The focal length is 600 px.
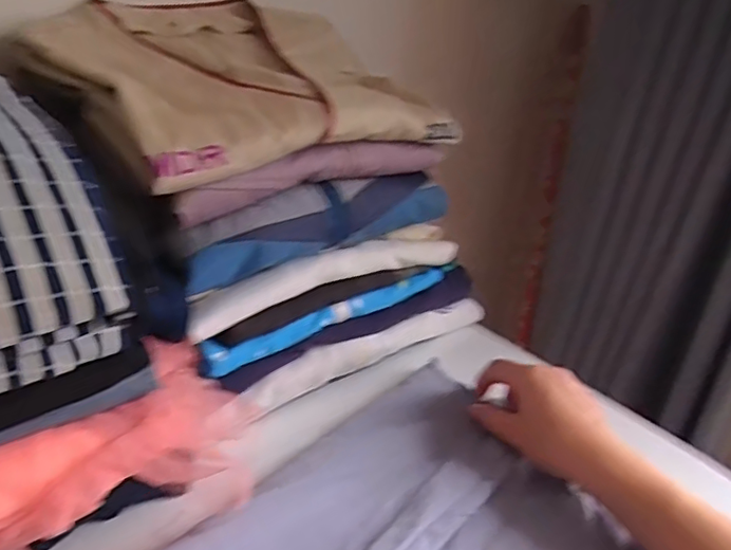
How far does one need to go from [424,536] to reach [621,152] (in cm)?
65.6

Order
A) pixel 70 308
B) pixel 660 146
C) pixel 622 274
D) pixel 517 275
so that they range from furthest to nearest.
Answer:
1. pixel 517 275
2. pixel 622 274
3. pixel 660 146
4. pixel 70 308

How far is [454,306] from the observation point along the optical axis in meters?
0.622

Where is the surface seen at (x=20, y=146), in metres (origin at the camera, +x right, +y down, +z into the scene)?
(-0.153, -0.057, 0.264)

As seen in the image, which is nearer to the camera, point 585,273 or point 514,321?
point 585,273

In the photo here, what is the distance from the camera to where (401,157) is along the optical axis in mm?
500

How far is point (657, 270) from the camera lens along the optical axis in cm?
88.2

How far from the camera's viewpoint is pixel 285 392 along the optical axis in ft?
1.588

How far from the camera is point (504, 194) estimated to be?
1.087m

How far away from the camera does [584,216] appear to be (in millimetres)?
929

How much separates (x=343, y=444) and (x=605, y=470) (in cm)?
18.4

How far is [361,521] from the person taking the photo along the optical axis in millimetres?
392

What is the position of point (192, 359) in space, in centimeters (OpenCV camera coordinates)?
(-12.3, 6.0, 42.7)

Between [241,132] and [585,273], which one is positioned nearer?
[241,132]

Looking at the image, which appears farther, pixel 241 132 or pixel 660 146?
pixel 660 146

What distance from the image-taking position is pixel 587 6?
92.1 cm

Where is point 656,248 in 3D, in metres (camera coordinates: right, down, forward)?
(0.420, -0.039, 0.868)

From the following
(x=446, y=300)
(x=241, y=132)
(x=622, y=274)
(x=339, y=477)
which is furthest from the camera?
(x=622, y=274)

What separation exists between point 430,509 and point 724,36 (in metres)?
0.665

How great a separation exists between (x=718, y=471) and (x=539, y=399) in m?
0.178

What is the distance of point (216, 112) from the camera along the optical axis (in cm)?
40.8

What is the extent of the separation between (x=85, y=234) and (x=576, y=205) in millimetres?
821

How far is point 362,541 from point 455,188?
840 millimetres
